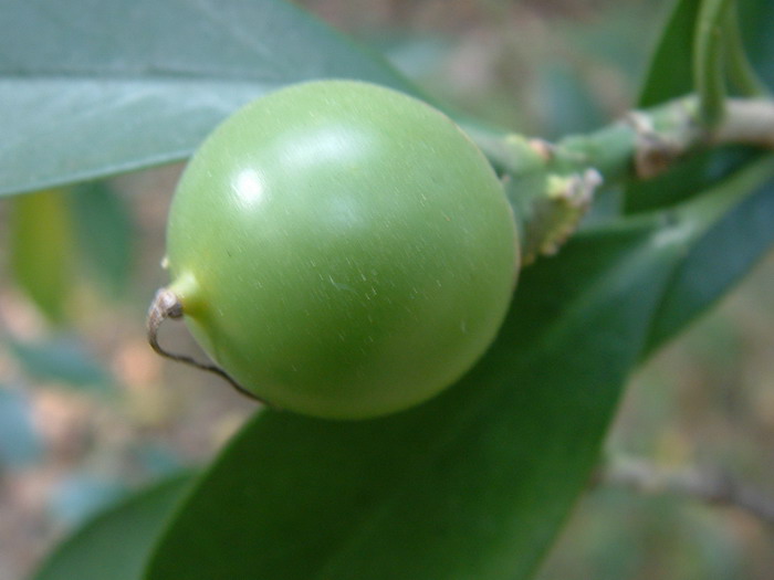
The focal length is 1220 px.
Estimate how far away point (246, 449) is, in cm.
7.2
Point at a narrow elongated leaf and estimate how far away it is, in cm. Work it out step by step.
Pixel: (43, 251)
Edges: (37, 193), (52, 320)
Span in pixels = √((52 - 37)² + (320 - 193)²) = 128 px
True span ≈ 1.5 cm
Depth = focal length · true span / span in pixels = 1220 · 1.5 / 128 = 14.3 cm
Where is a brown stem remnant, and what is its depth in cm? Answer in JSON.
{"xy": [175, 312], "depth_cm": 6.0}
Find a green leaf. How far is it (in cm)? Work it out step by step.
Pixel: (442, 447)
Edges: (150, 576), (699, 227)
Span in pixels = √((699 - 150)² + (576 - 227)²) = 651 px
True span ≈ 4.1 cm
Depth = focal length · true span / span in pixels = 1220 · 4.1 / 651 = 7.7 cm
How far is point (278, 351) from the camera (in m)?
0.060
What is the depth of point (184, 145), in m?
0.071
